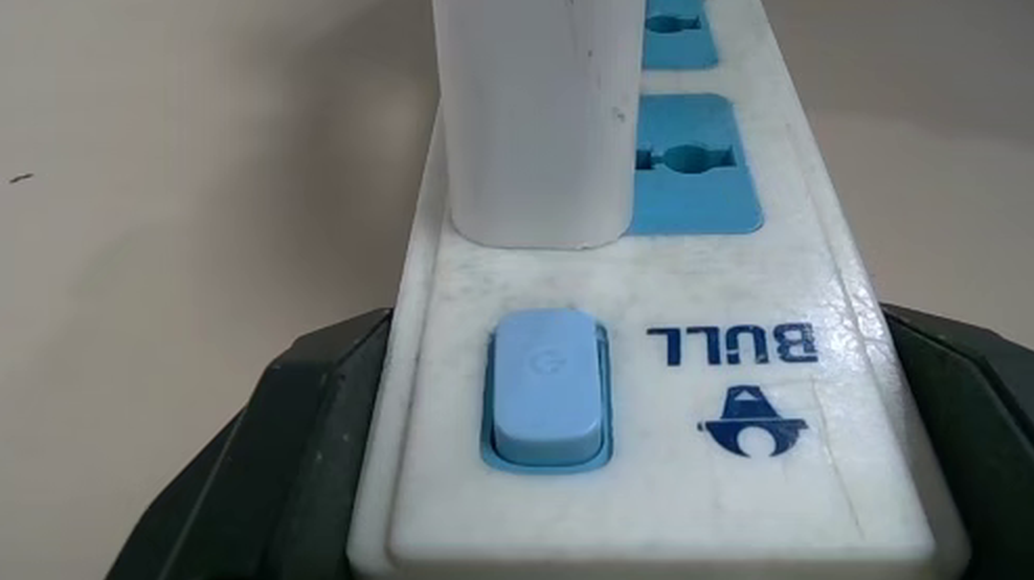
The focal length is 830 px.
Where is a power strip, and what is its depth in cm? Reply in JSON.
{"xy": [762, 516], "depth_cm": 7.4}
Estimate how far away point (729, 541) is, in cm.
7.3
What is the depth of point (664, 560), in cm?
7.3
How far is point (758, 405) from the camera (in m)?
0.083
